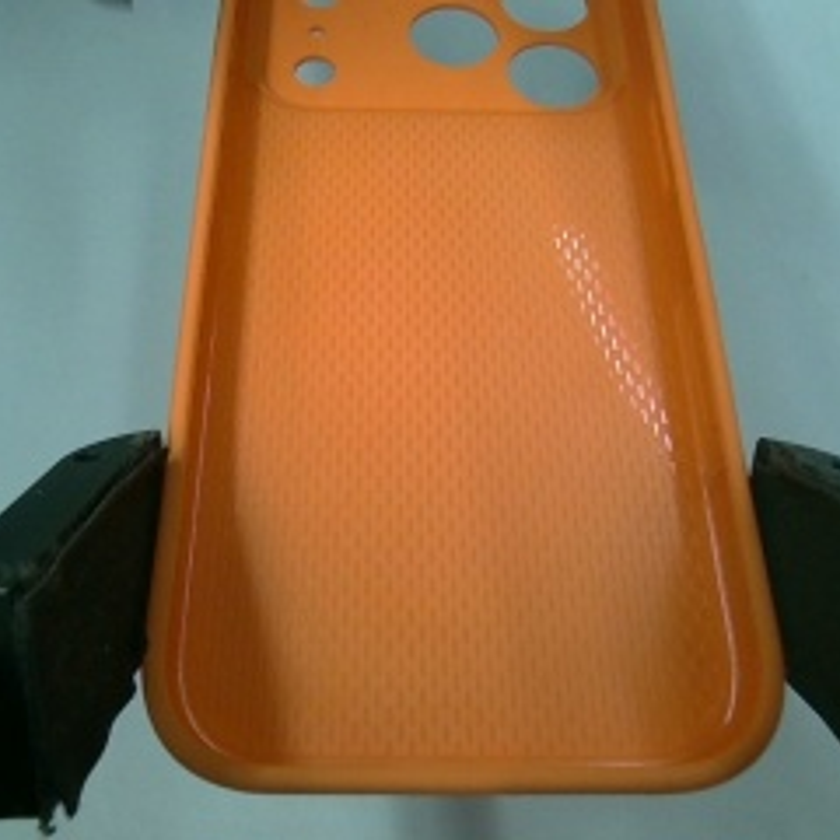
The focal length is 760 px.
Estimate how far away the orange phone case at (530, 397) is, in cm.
9.3
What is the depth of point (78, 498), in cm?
7.3
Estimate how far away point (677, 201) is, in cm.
10.7
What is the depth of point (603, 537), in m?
0.093
